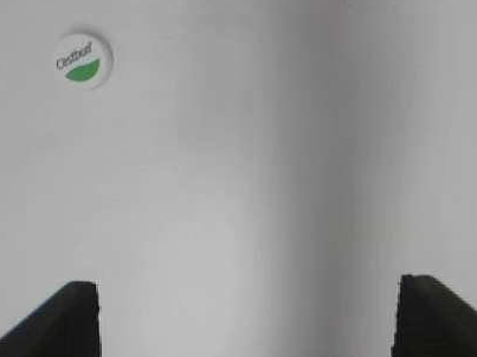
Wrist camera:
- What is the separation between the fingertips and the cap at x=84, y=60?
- about 24.7 centimetres
